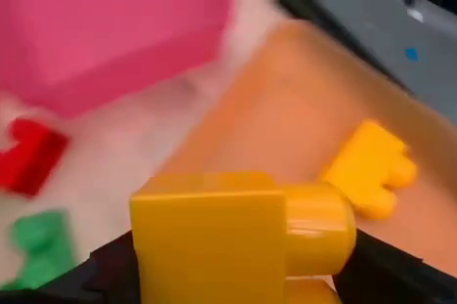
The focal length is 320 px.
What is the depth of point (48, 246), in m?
0.243
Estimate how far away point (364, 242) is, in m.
0.086
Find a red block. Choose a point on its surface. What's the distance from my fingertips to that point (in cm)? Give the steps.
Where the fingertips would meet: at (249, 231), depth ≈ 10.9 cm
Red block: at (20, 166), depth ≈ 24.9 cm
Ahead = object depth − fingertip depth = 24.9 − 10.9 = 14.0 cm
Right of the fingertips ≈ -16.7 cm
Down from the fingertips ≈ -2.7 cm
Total distance = √(ahead² + right² + down²) = √(14.0² + (-16.7)² + (-2.7)²) = 22.0 cm
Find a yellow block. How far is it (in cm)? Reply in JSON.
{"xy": [372, 165], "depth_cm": 25.2}
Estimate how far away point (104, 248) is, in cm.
7.8
